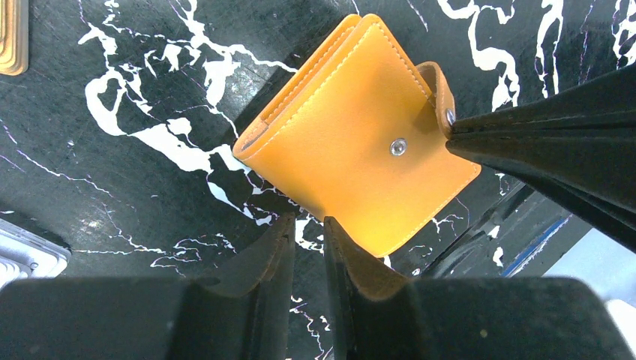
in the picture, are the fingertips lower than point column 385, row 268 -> no
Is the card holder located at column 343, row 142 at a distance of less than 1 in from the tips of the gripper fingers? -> no
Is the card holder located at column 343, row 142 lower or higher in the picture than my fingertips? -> higher
